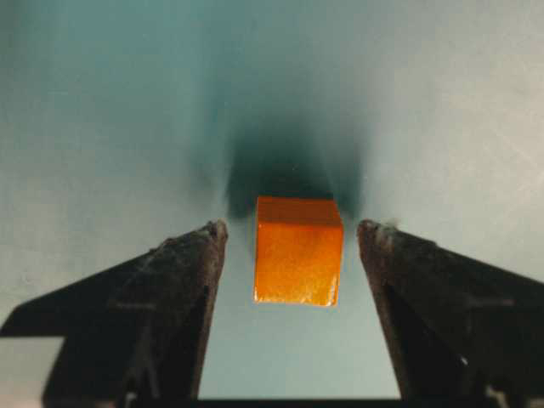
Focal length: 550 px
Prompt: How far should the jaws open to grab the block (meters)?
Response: 0.025

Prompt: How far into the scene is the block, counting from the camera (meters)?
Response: 0.156

